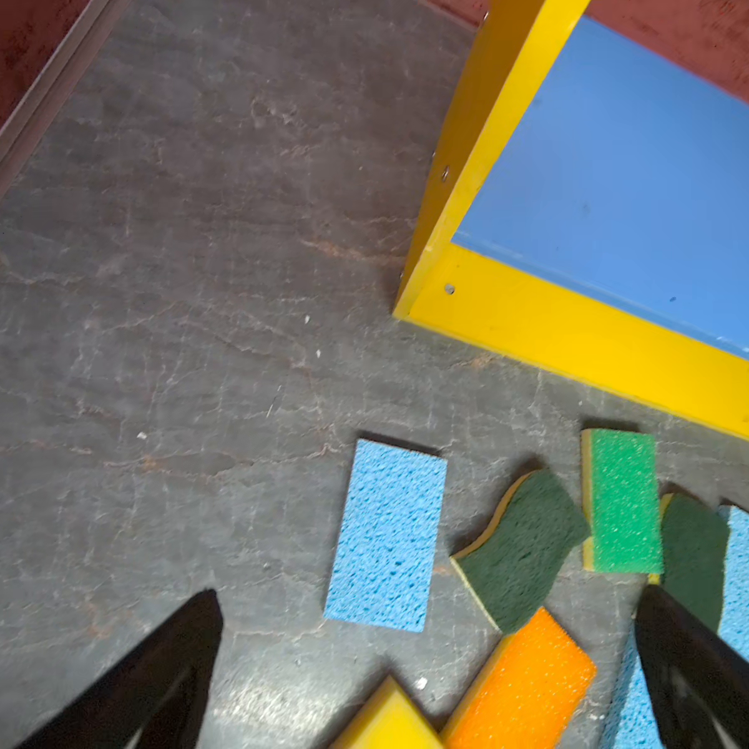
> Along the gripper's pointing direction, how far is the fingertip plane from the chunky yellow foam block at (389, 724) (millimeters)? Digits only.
93
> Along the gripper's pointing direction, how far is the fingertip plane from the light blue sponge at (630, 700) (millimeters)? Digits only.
130
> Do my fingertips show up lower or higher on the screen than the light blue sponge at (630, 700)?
Higher.
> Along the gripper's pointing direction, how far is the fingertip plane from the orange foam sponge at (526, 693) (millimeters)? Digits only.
121
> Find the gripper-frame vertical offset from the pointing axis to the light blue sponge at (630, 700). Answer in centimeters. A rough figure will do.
down by 29
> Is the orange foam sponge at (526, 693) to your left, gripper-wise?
No.
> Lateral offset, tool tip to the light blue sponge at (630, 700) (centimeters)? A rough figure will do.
right by 17
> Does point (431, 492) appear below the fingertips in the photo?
No.
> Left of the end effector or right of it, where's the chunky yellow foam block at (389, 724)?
left
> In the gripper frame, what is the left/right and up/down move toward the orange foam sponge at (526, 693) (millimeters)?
right by 76, down by 257
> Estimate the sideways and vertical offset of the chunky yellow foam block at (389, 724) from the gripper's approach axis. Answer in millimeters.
left by 24, down by 236
